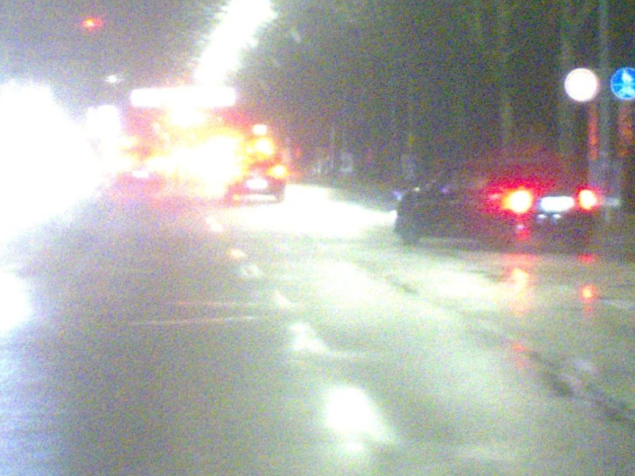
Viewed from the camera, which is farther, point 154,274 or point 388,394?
point 154,274

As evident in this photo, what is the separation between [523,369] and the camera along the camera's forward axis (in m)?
19.4

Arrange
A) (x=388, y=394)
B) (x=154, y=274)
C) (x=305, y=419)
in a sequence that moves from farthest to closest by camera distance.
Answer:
(x=154, y=274)
(x=388, y=394)
(x=305, y=419)

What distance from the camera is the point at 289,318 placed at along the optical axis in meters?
24.2

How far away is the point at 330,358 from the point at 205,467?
6.33 metres

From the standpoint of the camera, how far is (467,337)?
2189cm

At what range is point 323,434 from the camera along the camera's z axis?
1469cm

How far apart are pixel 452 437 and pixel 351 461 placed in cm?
127

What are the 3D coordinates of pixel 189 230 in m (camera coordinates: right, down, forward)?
(-1.99, -0.12, 42.34)

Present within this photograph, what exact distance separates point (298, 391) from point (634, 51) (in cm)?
3667

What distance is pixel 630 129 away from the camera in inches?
2088

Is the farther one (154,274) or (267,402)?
(154,274)

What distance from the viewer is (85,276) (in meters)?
42.2

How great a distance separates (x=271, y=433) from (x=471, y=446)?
3.70 ft

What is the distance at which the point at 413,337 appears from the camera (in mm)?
22582

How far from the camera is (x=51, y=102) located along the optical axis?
42.1 meters

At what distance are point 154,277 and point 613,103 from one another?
13.9 m

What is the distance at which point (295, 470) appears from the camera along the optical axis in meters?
13.3

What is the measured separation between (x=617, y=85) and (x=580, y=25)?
136cm

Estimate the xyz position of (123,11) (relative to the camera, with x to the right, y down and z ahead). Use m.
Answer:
(-3.01, -3.49, 42.17)

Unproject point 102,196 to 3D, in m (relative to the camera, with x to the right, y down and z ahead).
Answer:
(-3.33, -0.65, 42.24)

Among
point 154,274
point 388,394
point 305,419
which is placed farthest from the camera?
point 154,274
